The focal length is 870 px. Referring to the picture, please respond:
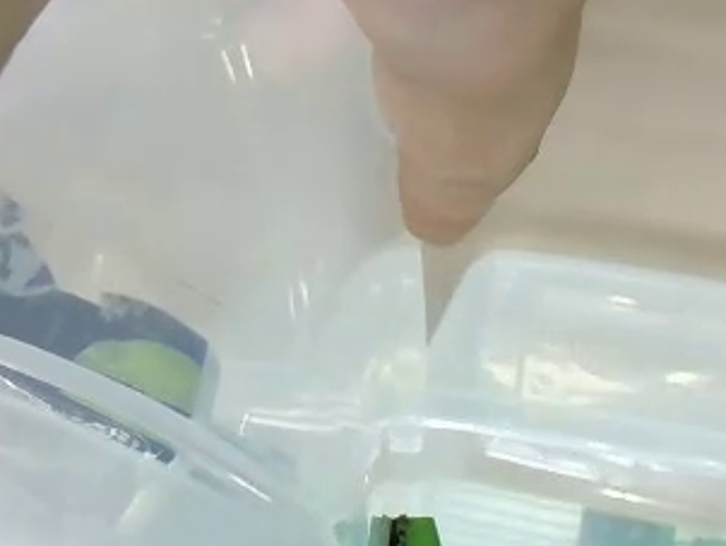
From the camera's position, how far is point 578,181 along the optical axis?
1.030ft

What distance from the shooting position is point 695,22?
25.4 cm

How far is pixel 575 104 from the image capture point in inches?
11.40

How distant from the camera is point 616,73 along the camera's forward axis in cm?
27.6

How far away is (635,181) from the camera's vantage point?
305 mm

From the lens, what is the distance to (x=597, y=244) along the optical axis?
0.334 metres

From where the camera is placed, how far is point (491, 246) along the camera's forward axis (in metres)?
0.351

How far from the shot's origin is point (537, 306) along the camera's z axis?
1.192 ft

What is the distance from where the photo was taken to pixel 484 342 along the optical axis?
384 mm
